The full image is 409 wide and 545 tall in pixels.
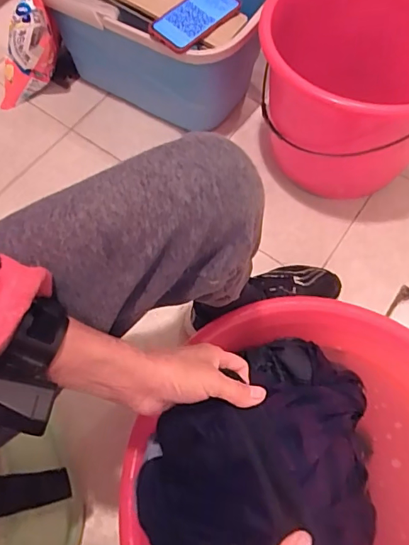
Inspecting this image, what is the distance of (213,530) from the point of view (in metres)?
0.45

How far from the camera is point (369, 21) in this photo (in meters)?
0.78

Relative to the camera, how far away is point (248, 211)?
371mm

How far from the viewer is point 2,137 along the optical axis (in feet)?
3.37

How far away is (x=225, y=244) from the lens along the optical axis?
14.92 inches

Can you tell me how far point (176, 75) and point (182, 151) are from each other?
605 mm

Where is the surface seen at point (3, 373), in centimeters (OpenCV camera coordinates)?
(-14.8, 7.1, 35.0)

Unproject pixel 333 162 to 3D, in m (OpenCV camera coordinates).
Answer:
(0.213, -0.187, 0.767)

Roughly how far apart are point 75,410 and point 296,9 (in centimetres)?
76.9

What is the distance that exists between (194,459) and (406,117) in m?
0.50

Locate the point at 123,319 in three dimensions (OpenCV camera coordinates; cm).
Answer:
(-7.4, 3.9, 42.9)

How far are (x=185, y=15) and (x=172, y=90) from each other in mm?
194

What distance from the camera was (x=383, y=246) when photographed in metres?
0.89

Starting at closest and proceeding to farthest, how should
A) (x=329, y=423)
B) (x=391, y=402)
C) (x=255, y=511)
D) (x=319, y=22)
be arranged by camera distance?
(x=255, y=511)
(x=329, y=423)
(x=391, y=402)
(x=319, y=22)

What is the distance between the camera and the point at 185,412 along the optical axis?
458mm

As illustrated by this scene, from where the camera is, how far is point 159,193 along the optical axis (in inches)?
13.88

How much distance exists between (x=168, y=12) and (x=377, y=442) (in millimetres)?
737

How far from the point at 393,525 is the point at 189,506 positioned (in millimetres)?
328

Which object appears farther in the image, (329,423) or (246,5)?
(246,5)

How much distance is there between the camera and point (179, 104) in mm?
969

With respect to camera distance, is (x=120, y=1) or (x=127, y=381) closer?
(x=127, y=381)

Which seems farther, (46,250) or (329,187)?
(329,187)

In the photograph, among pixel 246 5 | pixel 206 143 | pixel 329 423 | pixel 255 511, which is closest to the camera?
pixel 206 143
